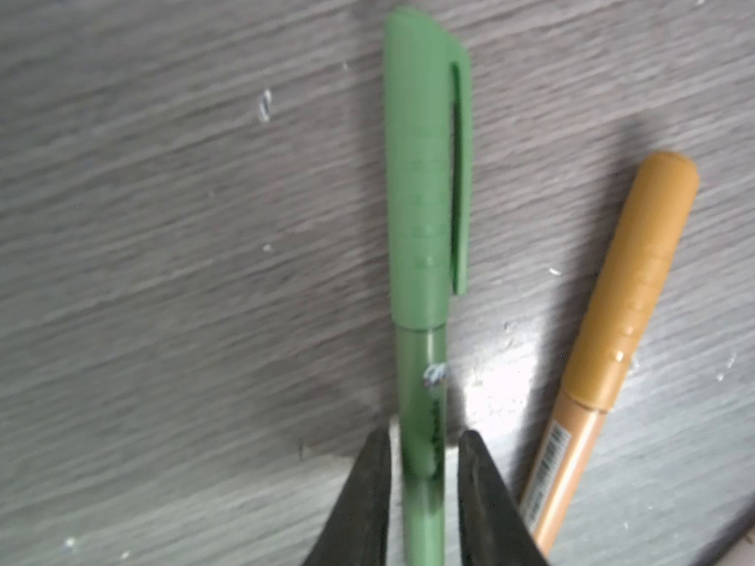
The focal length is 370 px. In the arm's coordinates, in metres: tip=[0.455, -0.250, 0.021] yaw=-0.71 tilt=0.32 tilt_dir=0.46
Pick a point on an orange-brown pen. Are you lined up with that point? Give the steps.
Orange-brown pen: at (653, 217)
Going straight down, the gripper lands at: (417, 457)
Gap right in the image ≈ 0.052 m
Gap up in the image ≈ 0.058 m
Image right, in the arm's axes = (cos(yaw), sin(yaw)) = (cos(-0.71), sin(-0.71)) = (0.758, -0.652)
Image up, in the arm's axes = (-sin(yaw), cos(yaw)) = (0.652, 0.758)
Move = gap right · image right + gap up · image up = 0.052 · (0.758, -0.652) + 0.058 · (0.652, 0.758) = (0.077, 0.010) m
Goal = tip + move = (0.455, -0.250) + (0.077, 0.010) = (0.532, -0.240) m
Length of the move = √(0.077² + 0.010²) = 0.078 m
Lined up (within 0.02 m)? 0.078 ≥ 0.02, so no
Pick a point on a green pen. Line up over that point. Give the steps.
Green pen: at (427, 60)
Going straight down, the gripper lands at: (417, 457)
Gap right in the image ≈ 0.001 m
Gap up in the image ≈ 0.086 m
Image right, in the arm's axes = (cos(yaw), sin(yaw)) = (cos(-0.71), sin(-0.71)) = (0.758, -0.652)
Image up, in the arm's axes = (-sin(yaw), cos(yaw)) = (0.652, 0.758)
Move = gap right · image right + gap up · image up = 0.001 · (0.758, -0.652) + 0.086 · (0.652, 0.758) = (0.057, 0.065) m
Goal = tip + move = (0.455, -0.250) + (0.057, 0.065) = (0.512, -0.185) m
Length of the move = √(0.057² + 0.065²) = 0.086 m
Lined up already (within 0.02 m)? 0.086 ≥ 0.02, so no
